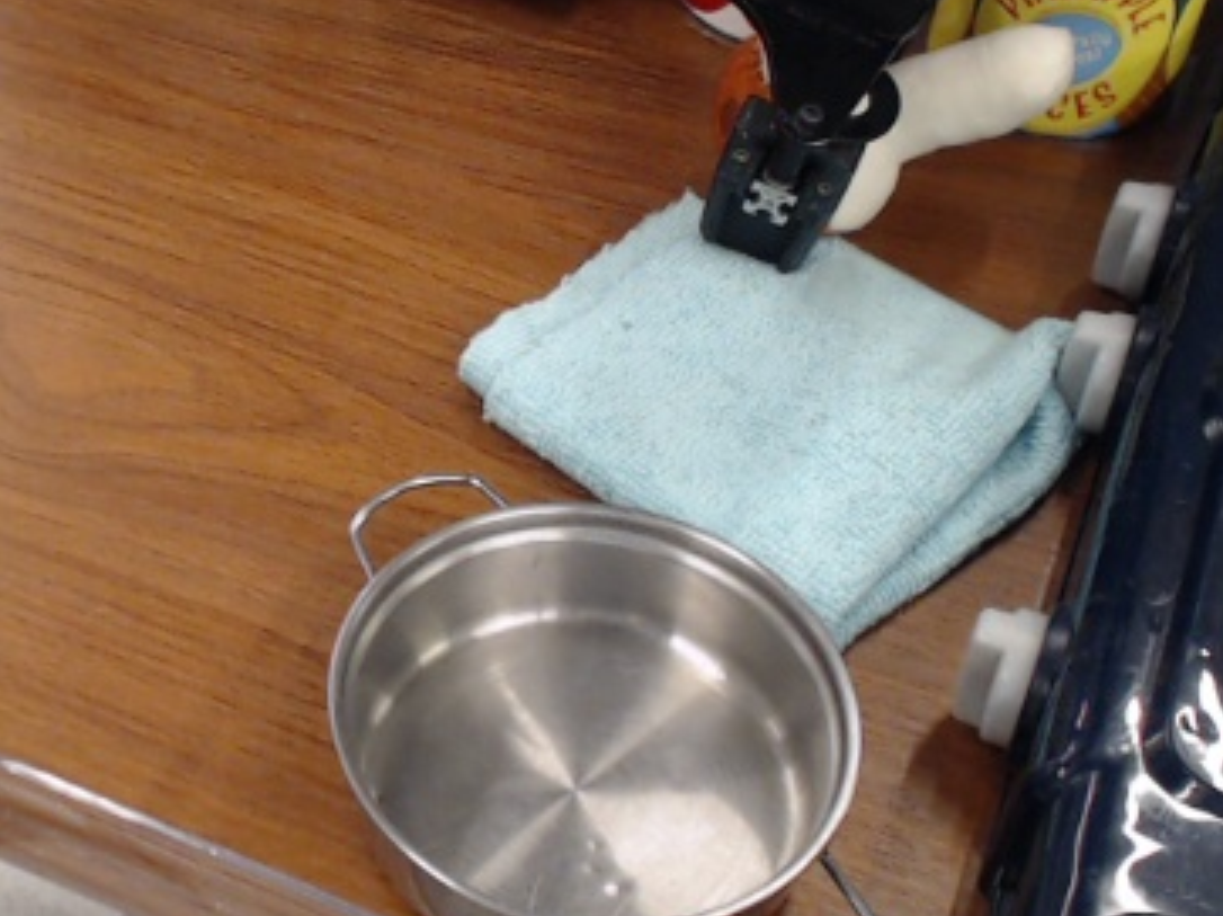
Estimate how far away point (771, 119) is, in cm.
46.3
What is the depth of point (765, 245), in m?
0.498
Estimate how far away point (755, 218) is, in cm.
49.3
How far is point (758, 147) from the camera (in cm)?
46.3
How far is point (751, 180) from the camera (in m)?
0.472
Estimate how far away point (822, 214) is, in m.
0.470
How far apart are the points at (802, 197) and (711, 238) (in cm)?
3.8
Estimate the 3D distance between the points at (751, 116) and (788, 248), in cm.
3.9
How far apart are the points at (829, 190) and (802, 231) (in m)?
0.016
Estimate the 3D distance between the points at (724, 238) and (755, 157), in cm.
3.9
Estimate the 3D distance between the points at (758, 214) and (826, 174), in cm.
3.2
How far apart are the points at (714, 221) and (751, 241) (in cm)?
1.1
